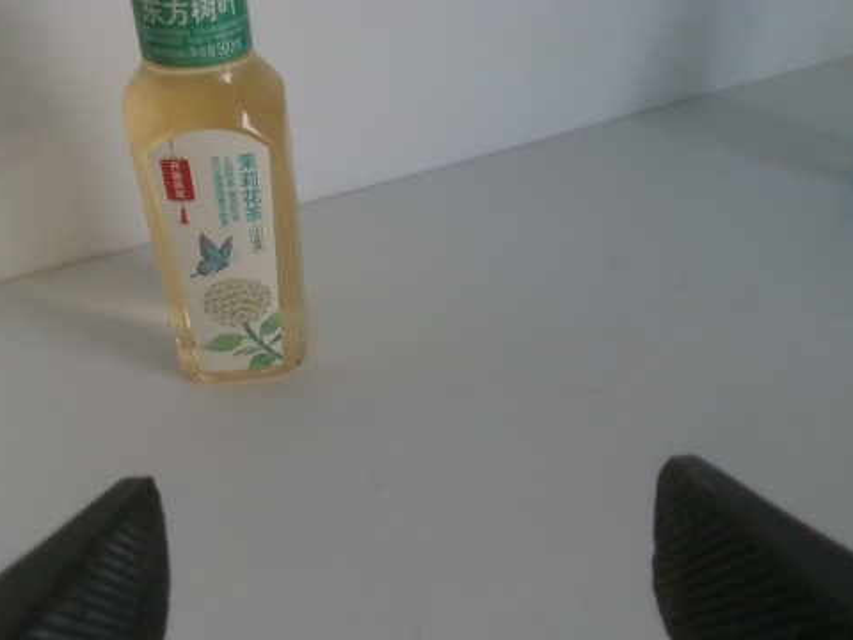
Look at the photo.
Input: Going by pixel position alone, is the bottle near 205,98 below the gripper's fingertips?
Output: No.
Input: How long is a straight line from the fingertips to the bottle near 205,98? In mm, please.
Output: The fingertips are 216 mm from the bottle near 205,98.
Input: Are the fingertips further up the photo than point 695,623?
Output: Yes.
